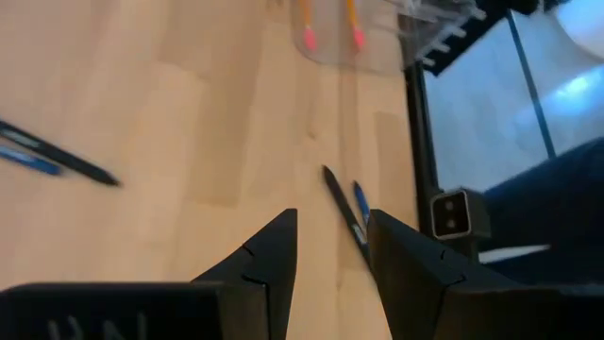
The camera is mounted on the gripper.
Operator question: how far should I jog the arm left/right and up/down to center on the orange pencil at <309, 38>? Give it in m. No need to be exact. 0.01m to the left, 0.08m up.
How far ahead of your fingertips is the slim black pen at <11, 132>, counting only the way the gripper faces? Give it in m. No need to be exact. 0.12m.
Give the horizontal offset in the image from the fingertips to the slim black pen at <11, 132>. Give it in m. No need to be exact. 0.22m to the left.
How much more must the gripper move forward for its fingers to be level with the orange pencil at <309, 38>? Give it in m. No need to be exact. 0.30m.
